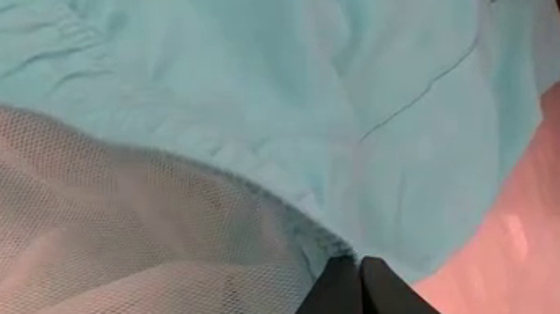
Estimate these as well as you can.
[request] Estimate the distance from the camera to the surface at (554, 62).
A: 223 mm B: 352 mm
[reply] B
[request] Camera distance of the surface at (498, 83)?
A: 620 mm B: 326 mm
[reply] B
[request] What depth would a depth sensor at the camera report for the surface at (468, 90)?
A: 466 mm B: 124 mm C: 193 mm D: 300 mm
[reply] D
